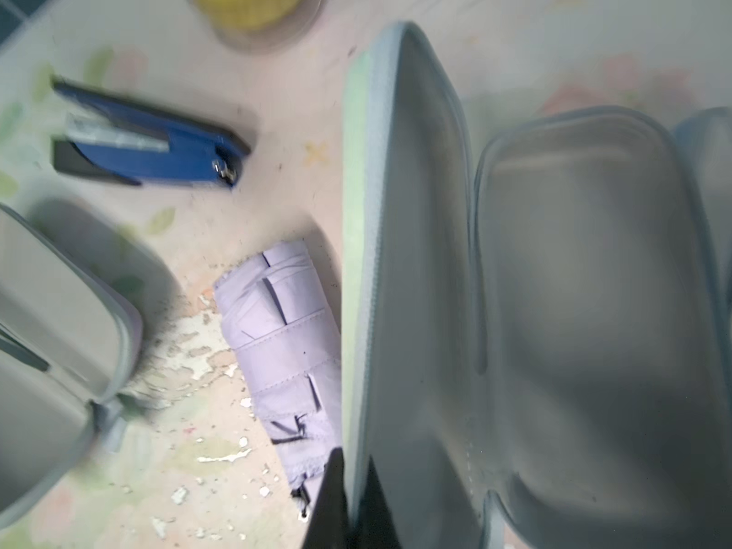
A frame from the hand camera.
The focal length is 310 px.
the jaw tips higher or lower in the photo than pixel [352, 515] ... higher
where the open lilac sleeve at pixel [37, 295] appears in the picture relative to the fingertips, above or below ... above
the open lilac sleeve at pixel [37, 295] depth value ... 23 centimeters
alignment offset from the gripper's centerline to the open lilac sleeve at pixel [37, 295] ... left 23 centimeters / down 2 centimeters
